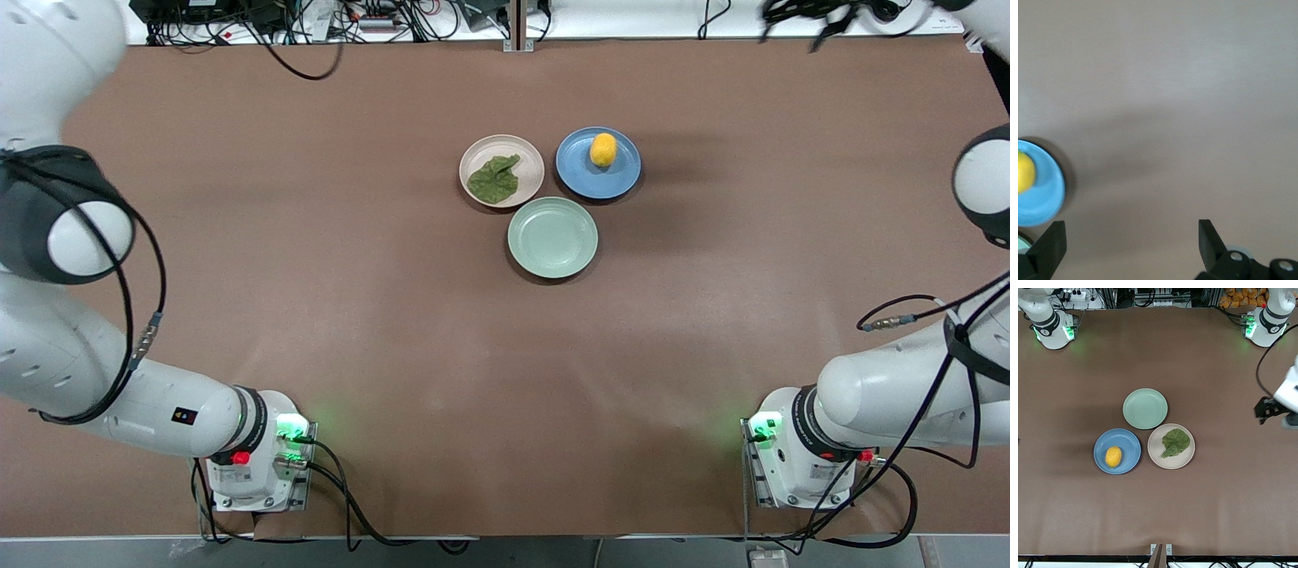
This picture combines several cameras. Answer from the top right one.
Q: In the direction the gripper is pointing, how far off is the blue plate at (1045, 204)?
A: 330 millimeters
Q: Is the target, the blue plate at (1045, 204), left or right of where the fingers are?
A: left
